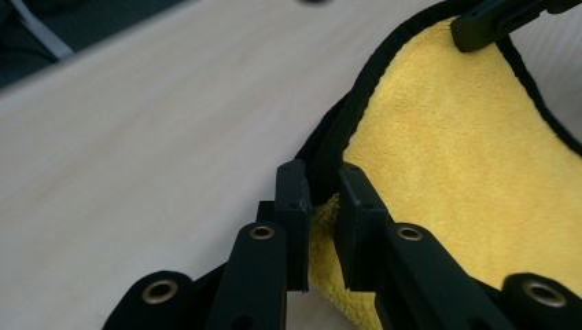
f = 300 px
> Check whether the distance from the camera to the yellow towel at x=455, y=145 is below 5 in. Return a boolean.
false
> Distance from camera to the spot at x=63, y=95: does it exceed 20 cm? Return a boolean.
true
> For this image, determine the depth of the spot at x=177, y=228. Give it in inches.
7.0 in
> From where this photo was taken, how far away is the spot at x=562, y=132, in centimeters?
20.3 cm
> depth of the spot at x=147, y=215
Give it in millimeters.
182 mm
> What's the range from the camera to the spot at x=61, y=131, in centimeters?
21.9 cm
